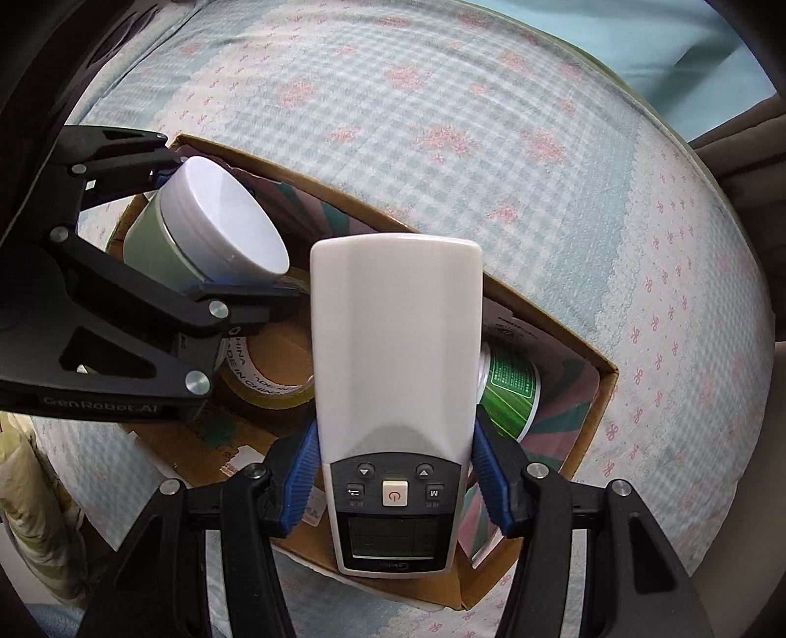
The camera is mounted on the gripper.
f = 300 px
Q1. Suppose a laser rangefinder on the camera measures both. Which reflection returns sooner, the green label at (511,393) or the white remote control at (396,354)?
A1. The white remote control

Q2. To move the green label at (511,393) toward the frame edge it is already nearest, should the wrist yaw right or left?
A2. Left

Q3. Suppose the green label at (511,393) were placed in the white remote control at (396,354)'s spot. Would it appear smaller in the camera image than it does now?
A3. No

